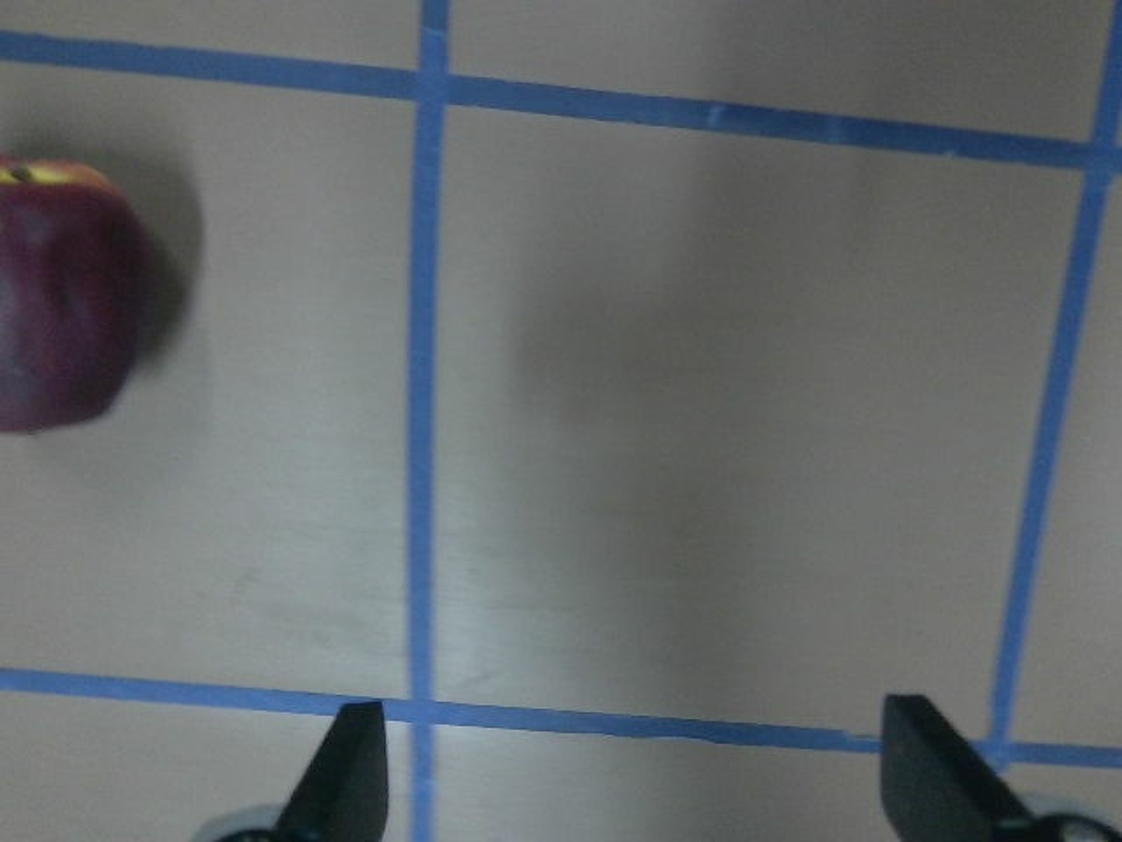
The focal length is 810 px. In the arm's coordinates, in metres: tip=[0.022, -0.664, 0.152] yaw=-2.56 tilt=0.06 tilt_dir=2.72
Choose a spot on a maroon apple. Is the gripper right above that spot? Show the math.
Maroon apple: pixel (62, 290)
Spot straight below the gripper: (586, 504)
Error right in the image ≈ -0.157 m
Error up in the image ≈ 0.087 m
Image right, in the arm's axes = (cos(yaw), sin(yaw)) = (cos(-2.56), sin(-2.56)) = (-0.836, -0.549)
Image up, in the arm's axes = (-sin(yaw), cos(yaw)) = (0.549, -0.836)
Move = error right · image right + error up · image up = -0.157 · (-0.836, -0.549) + 0.087 · (0.549, -0.836) = (0.179, 0.013) m
New position = tip + move = (0.022, -0.664) + (0.179, 0.013) = (0.201, -0.651) m
Distance to move = √(0.179² + 0.013²) = 0.179 m
Lined up (within 0.02 m)? 0.179 ≥ 0.02, so no
